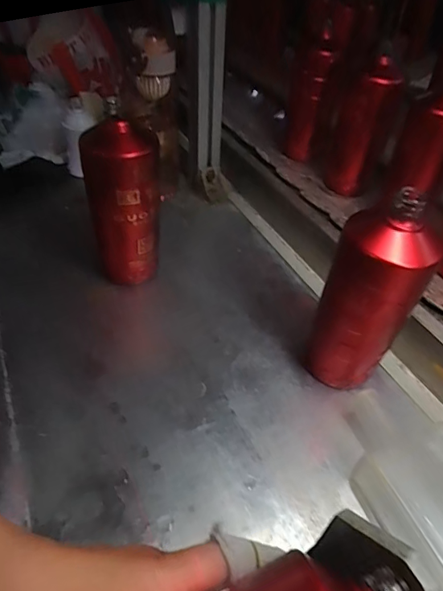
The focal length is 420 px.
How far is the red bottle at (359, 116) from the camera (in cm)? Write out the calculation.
Endpoints: (389, 56), (337, 194)
True size: about 23.5 cm
Size in pixels = sqrt((389 - 337)^2 + (194 - 56)^2) = 147 px
Depth = focal length * true size / size in pixels = 420 * 23.5 / 147 = 67.1 cm
